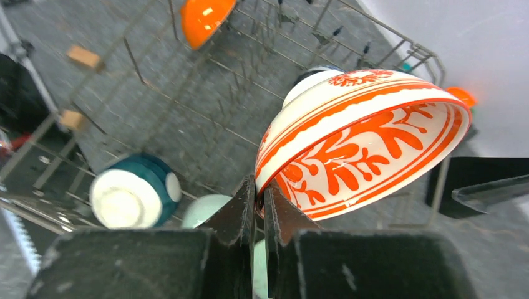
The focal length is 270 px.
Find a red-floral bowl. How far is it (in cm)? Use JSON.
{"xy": [366, 131], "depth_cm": 18.1}
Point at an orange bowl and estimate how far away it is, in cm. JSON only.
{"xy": [204, 14], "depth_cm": 43.7}
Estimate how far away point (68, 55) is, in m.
0.478
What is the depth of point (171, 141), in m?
0.494
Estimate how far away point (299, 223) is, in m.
0.081
